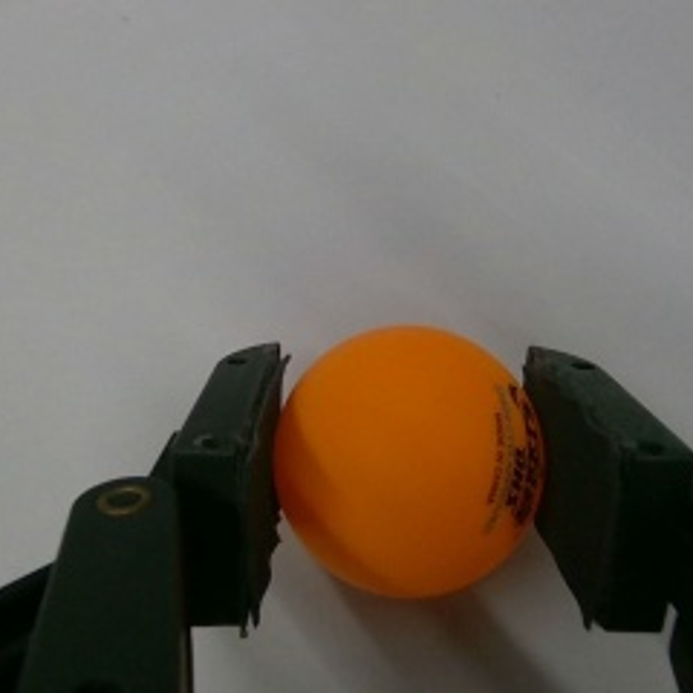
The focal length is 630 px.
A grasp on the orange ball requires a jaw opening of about 3.1 cm.
